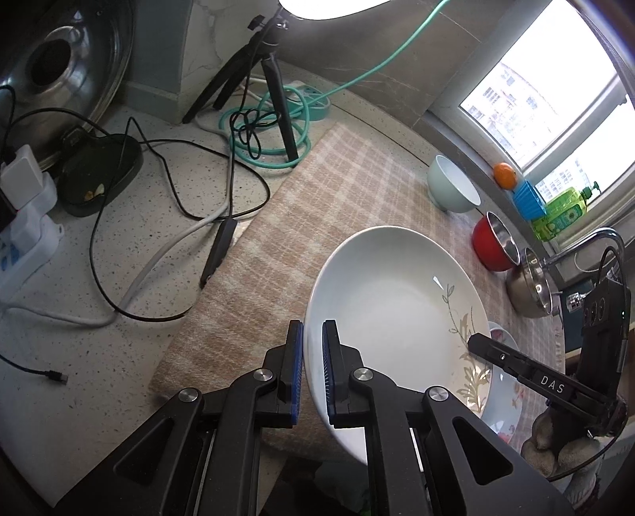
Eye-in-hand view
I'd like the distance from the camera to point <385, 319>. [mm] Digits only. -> 171
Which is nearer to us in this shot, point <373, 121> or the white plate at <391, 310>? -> white plate at <391, 310>
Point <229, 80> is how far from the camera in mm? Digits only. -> 253
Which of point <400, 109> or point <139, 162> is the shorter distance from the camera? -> point <139, 162>
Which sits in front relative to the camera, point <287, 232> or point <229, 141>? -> point <287, 232>
